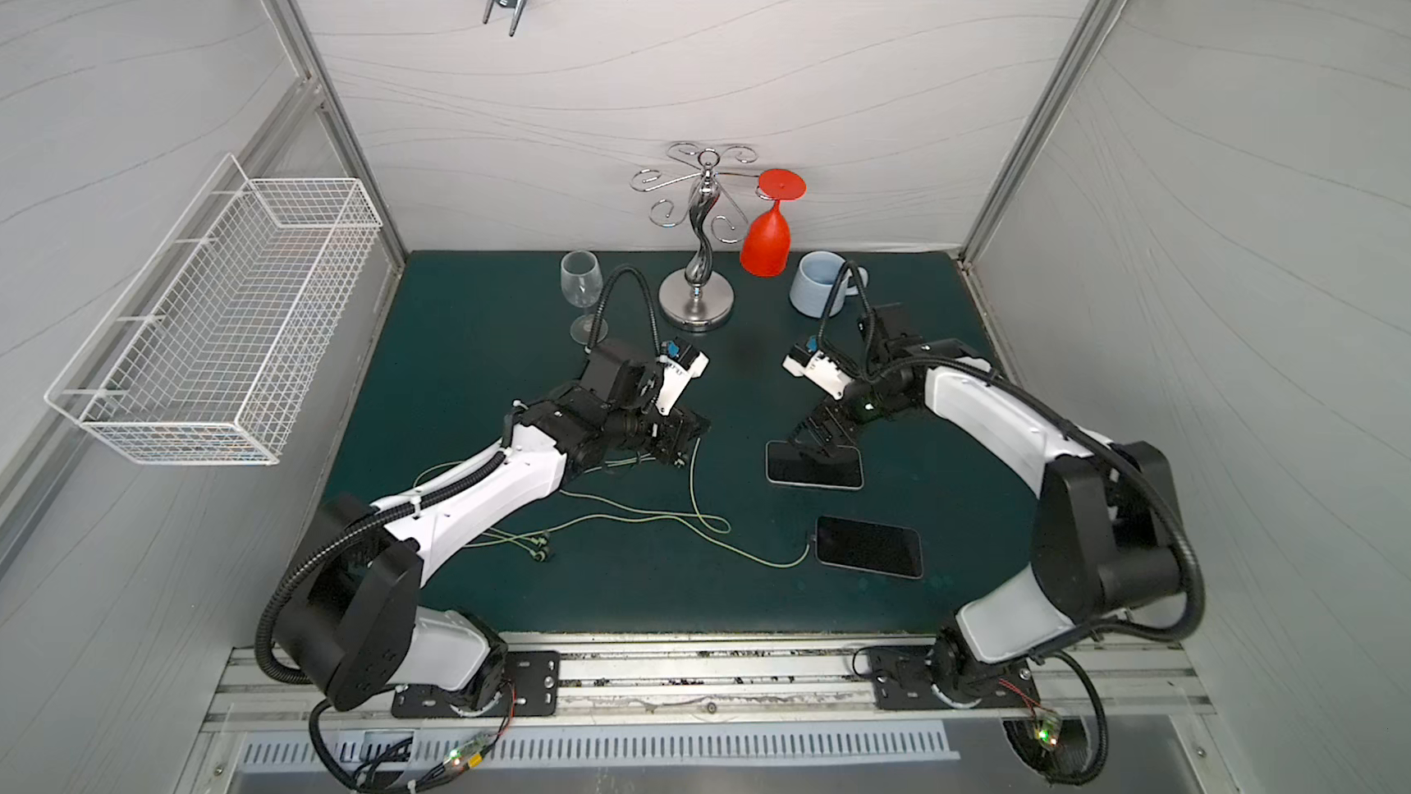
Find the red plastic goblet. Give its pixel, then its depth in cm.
(765, 251), 99.8 cm
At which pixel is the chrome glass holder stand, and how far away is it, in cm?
(700, 297), 115.2 cm
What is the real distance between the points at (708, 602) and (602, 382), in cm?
39.0
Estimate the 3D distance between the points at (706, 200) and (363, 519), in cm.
67.5
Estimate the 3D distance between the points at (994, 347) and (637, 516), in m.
0.73
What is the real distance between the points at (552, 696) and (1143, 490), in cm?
66.8
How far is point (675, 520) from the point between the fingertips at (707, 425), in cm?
17.4
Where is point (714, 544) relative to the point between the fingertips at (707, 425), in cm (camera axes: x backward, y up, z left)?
-5.3, -18.3, -1.4
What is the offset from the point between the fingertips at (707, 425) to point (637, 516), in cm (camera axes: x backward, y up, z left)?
-7.2, -14.8, 9.9
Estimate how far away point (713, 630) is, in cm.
79.9
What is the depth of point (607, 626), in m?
0.80
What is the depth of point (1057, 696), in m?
0.76
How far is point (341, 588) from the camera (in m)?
0.46
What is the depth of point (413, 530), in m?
0.46
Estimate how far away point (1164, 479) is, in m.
0.47
